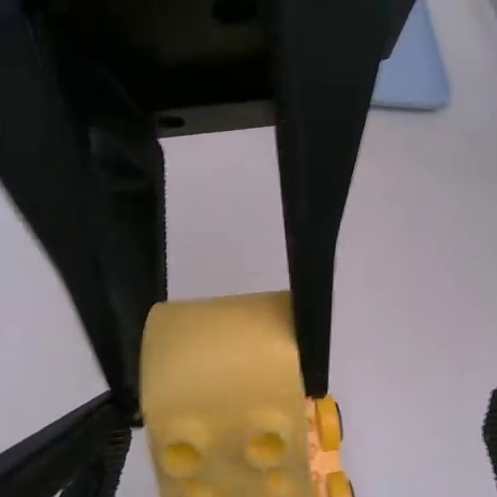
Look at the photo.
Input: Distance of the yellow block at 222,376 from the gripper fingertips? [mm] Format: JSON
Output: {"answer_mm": 25}
